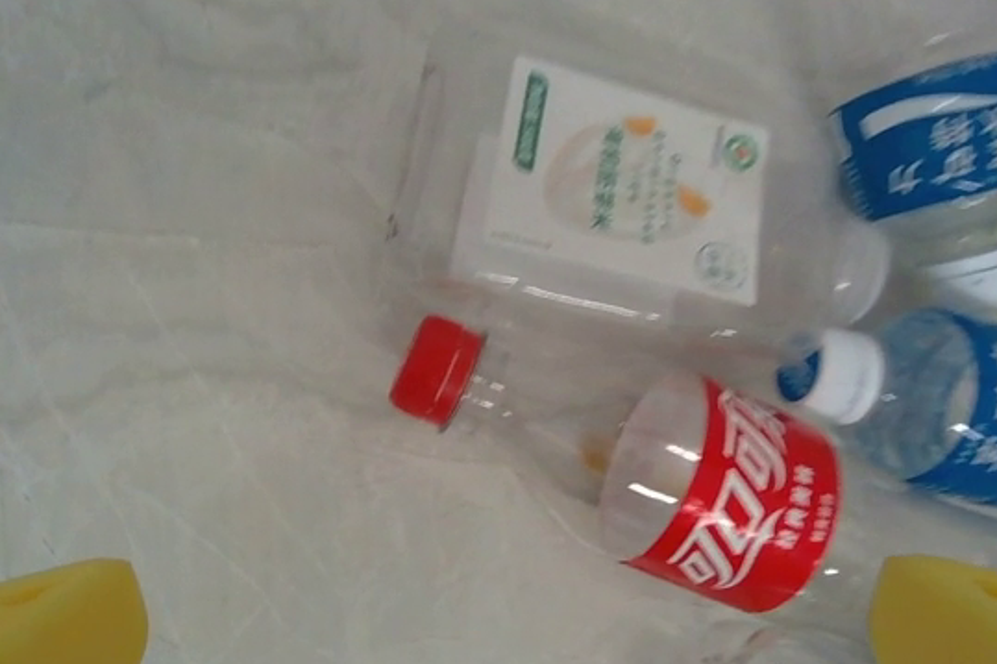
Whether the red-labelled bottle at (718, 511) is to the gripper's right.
yes
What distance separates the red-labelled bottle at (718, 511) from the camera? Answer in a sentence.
The red-labelled bottle at (718, 511) is at a depth of 19.4 cm.
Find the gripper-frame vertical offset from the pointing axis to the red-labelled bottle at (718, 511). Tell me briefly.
It's 5.8 cm down.
